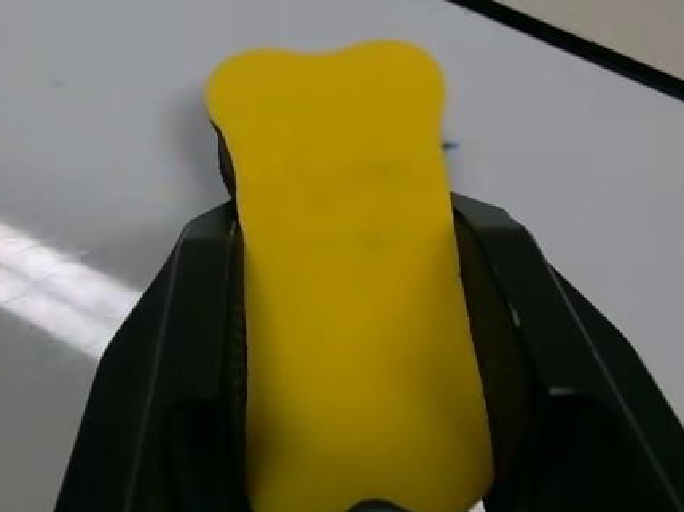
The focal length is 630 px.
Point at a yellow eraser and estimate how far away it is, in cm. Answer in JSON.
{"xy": [353, 278], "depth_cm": 8.3}
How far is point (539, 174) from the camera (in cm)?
11.2
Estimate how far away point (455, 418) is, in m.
0.07
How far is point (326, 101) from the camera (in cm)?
9.5
